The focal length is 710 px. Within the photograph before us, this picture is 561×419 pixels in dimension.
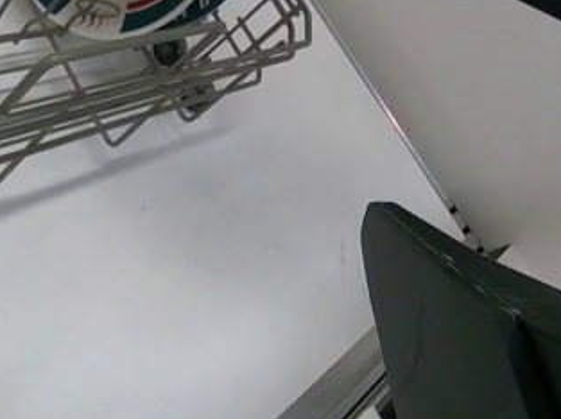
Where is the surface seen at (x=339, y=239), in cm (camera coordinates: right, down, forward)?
(5.7, 2.8, 72.6)

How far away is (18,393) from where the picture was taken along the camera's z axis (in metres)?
0.439

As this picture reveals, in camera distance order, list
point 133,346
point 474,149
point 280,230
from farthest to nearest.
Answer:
point 474,149
point 280,230
point 133,346

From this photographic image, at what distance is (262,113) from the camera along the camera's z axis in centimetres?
72.9

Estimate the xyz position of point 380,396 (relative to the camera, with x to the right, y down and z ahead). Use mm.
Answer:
(86, 162, 651)

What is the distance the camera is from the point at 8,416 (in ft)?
1.408

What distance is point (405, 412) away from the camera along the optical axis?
126mm

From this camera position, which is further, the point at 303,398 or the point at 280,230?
the point at 280,230

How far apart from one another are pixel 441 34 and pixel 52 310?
62.2 centimetres

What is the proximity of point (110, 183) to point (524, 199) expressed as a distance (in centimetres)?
55.9

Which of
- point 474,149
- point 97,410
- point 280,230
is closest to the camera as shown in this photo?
point 97,410

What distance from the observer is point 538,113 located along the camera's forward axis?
2.837 feet

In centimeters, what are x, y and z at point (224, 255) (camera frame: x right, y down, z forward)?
(-4.9, 3.8, 61.0)

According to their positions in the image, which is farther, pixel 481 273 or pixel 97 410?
pixel 97 410

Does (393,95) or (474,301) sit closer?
(474,301)

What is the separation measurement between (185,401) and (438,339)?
17.35 inches

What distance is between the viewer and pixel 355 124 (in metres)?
0.841

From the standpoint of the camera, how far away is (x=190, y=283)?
1.870 feet

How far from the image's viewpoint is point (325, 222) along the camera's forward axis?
2.362 ft

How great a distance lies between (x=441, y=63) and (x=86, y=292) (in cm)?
58.5

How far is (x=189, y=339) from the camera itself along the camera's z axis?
54.7 centimetres

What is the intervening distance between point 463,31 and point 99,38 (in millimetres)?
510

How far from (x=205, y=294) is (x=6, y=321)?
17.1cm
